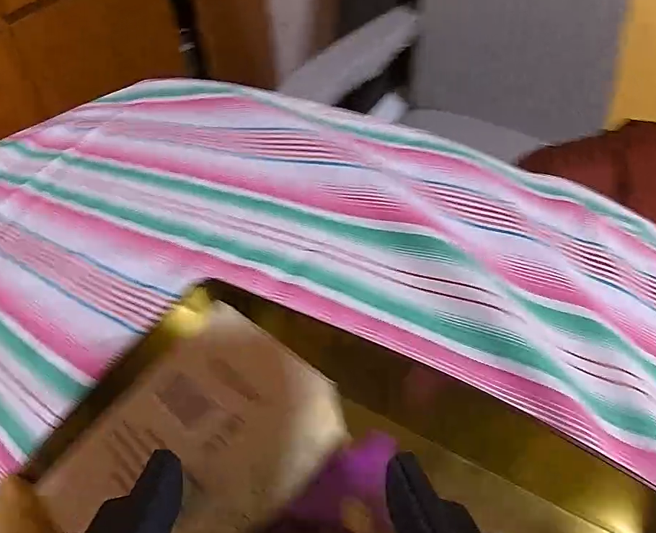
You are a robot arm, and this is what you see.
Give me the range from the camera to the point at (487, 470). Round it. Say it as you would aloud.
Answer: Seventeen centimetres.
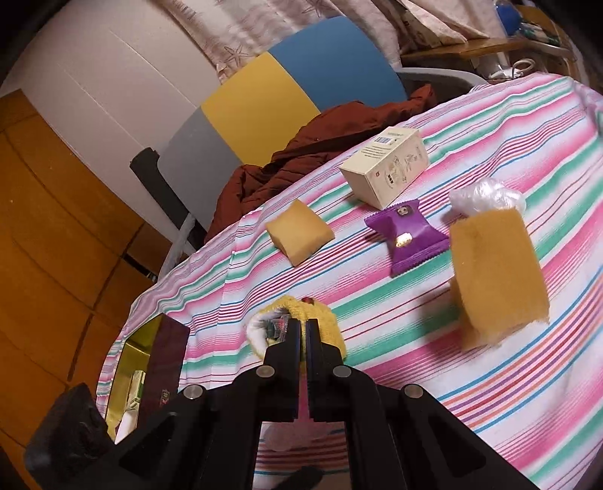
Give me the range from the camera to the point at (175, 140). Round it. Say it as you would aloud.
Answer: Eighty-four centimetres.
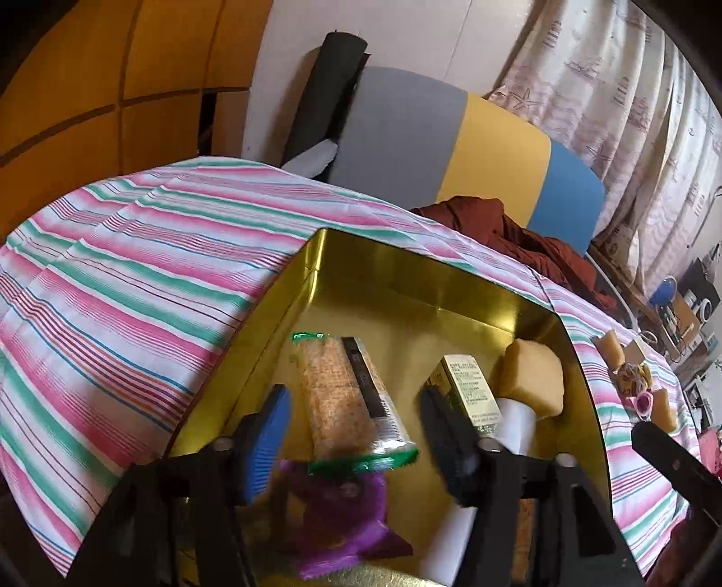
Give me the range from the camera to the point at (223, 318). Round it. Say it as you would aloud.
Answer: Twenty centimetres.
